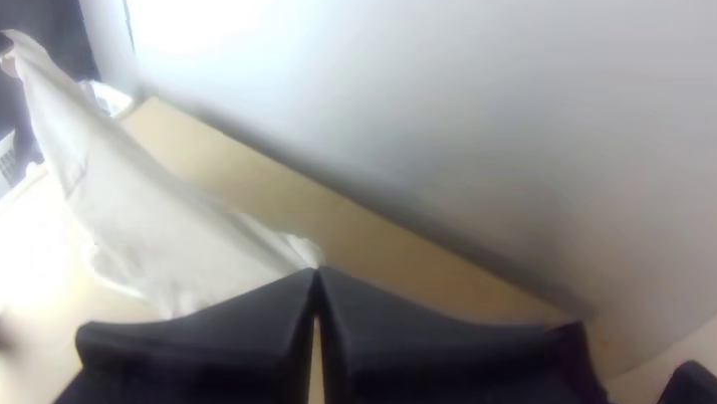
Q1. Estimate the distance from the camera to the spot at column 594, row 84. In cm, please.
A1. Approximately 38.0 centimetres.

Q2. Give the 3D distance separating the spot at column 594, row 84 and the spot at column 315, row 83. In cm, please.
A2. Around 50.1 centimetres, point to point.

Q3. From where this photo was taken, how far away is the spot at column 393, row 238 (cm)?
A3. The camera is 58.3 centimetres from the spot at column 393, row 238.

